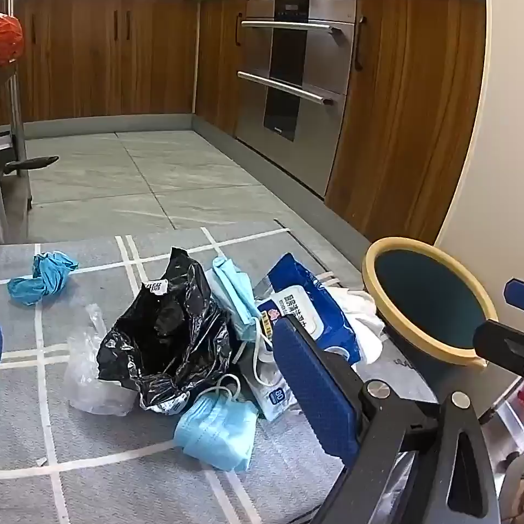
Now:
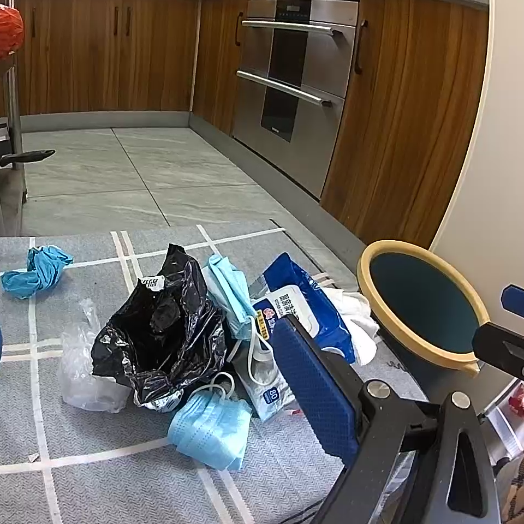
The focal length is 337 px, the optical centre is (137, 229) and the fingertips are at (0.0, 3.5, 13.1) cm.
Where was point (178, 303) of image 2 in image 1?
[182, 306]
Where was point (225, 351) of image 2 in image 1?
[230, 353]
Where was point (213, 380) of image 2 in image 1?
[219, 382]
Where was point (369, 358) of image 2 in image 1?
[375, 357]
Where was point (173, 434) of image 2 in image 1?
[180, 436]
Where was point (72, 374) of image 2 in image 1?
[79, 378]
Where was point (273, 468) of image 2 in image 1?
[281, 468]
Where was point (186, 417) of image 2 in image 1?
[192, 419]
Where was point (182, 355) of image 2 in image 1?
[186, 357]
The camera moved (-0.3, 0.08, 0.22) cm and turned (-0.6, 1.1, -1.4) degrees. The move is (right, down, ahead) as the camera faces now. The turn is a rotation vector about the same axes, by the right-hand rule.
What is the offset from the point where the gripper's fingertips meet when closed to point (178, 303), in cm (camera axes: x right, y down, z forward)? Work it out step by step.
In image 1: (182, 306)
Lens distortion: small
With the camera's turn undone = (182, 306) rotated by (0.6, -1.1, 1.4) degrees = (173, 303)
Parallax in x = 173 - 178 = -5 px, too small to triangulate
Depth by eye ≈ 24.1 cm
Right of the camera = (x - centre x) × depth / focal length = (178 - 137) × 24.1 / 337 = 2.9 cm
Down from the camera = (y - centre y) × depth / focal length = (303 - 229) × 24.1 / 337 = 5.3 cm
From the fingertips = (right, down, depth) - fingertips = (2.9, 5.3, 24.1) - (0.0, 3.5, 13.1) = (2.9, 1.8, 11.0) cm
Would the fingertips close on that exact spot? no
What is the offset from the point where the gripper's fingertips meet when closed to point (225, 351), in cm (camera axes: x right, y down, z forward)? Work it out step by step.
In image 1: (230, 353)
Lens distortion: too large to triangulate
Depth by eye ≈ 24.6 cm
Right of the camera ≈ 6.9 cm
Down from the camera ≈ 9.5 cm
From the fingertips = (right, down, depth) - fingertips = (6.9, 9.5, 24.6) - (0.0, 3.5, 13.1) = (6.9, 6.0, 11.5) cm
Would the fingertips close on that exact spot? no
